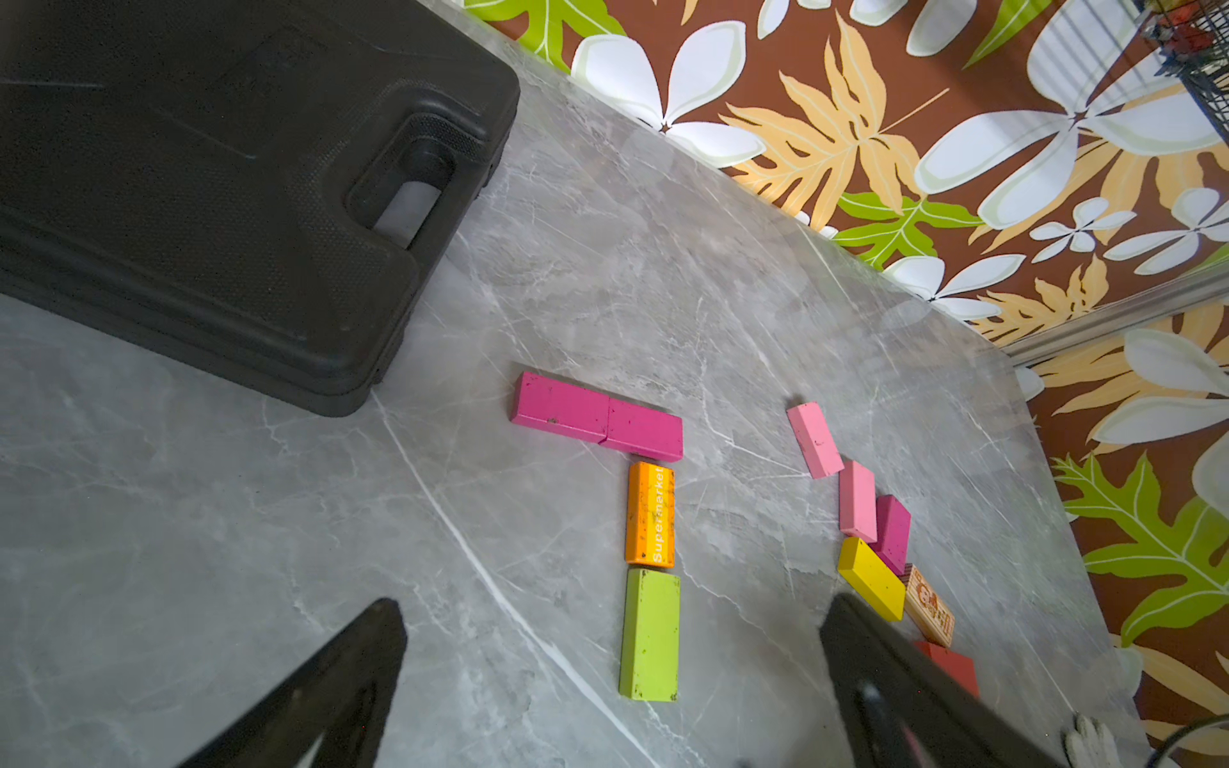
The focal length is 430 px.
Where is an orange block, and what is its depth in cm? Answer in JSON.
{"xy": [650, 516], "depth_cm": 27.2}
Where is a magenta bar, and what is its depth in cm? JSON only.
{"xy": [596, 416], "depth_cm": 27.8}
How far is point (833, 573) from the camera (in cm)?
34.8
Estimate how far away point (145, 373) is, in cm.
19.1
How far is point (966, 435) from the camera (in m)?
0.545
